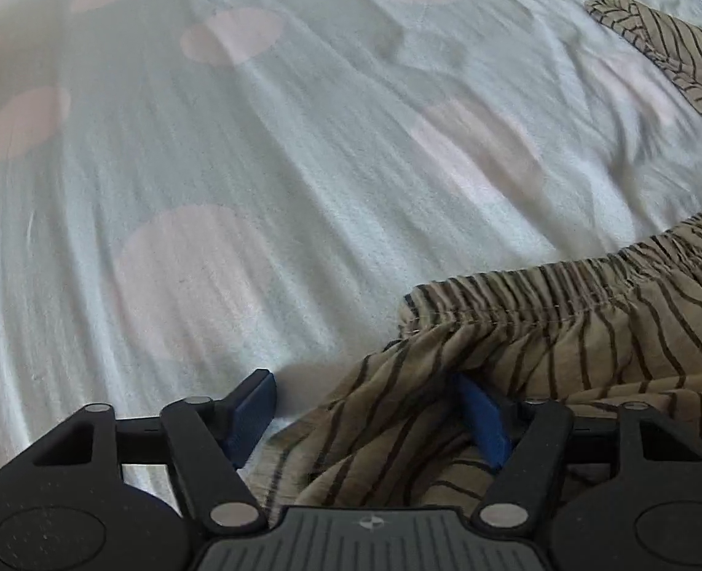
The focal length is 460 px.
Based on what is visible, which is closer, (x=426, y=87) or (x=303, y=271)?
(x=303, y=271)

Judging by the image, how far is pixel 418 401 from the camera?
0.445ft

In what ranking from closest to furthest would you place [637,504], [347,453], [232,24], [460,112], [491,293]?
1. [637,504]
2. [347,453]
3. [491,293]
4. [460,112]
5. [232,24]

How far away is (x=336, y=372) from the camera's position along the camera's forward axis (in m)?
0.157

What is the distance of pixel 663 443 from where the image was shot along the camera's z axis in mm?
75

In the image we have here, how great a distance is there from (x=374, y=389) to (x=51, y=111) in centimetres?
26.0

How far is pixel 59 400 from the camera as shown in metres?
0.150

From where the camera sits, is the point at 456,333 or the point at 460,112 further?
the point at 460,112

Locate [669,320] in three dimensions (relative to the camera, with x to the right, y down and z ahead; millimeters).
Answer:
(116, 14, 138)

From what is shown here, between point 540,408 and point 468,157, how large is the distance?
0.139m

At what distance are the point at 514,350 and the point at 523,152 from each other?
11.0 cm

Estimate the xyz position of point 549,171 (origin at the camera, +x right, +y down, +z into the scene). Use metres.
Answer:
(0.094, -0.054, 0.200)

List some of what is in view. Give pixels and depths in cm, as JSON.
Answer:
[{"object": "gathered elastic waistband", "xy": [541, 291], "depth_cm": 15.4}]

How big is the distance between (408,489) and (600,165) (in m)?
0.178

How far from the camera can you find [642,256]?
161 millimetres

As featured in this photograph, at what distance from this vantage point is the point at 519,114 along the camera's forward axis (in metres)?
0.220

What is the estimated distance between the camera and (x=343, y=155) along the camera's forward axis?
205 mm

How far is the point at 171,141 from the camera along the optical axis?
21.1 centimetres
